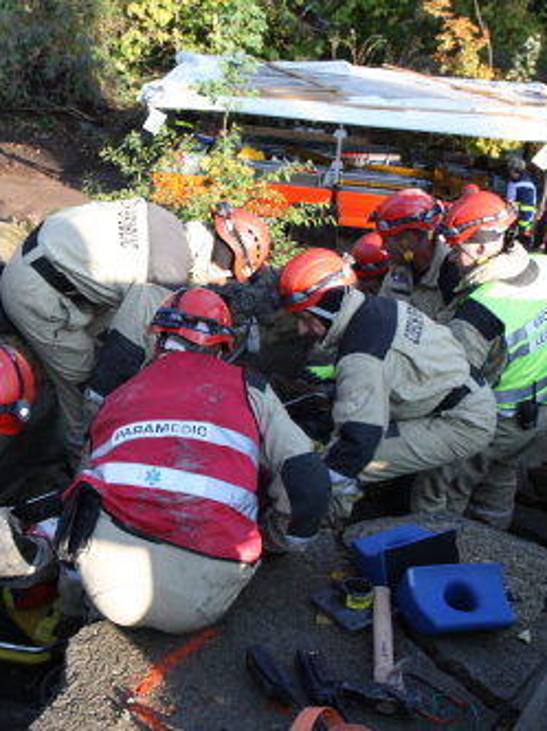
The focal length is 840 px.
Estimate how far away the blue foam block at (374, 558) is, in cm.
334.0
